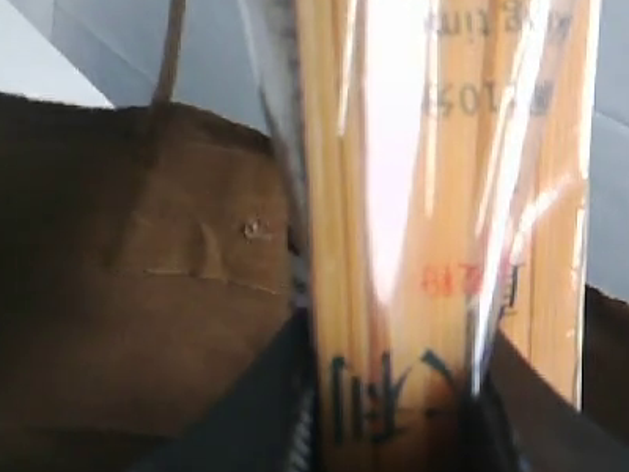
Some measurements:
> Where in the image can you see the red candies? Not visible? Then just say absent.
absent
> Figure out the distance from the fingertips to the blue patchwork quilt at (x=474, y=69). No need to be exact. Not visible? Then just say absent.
absent
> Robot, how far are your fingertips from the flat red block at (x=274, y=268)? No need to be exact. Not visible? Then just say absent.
absent
> At which pixel can you see a spaghetti package, and how far away, in millimeters? Not visible? Then just say absent.
(x=437, y=109), 96 mm
